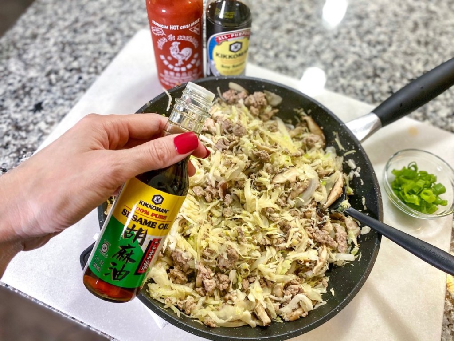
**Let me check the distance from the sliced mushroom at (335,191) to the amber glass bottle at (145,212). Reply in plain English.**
The distance from the sliced mushroom at (335,191) to the amber glass bottle at (145,212) is 19.3 cm.

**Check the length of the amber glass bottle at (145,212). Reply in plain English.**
Measured along its longest side, the amber glass bottle at (145,212) is about 17.0 cm.

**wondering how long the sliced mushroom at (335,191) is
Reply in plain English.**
The span of the sliced mushroom at (335,191) along its longest direction is 3.4 cm.

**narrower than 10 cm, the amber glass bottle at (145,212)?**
Yes.

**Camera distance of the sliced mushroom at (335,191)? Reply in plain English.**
The sliced mushroom at (335,191) lies at roughly 45.7 cm from the camera.

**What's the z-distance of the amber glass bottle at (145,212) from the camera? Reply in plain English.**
From the lens, the amber glass bottle at (145,212) is about 35.1 cm away.

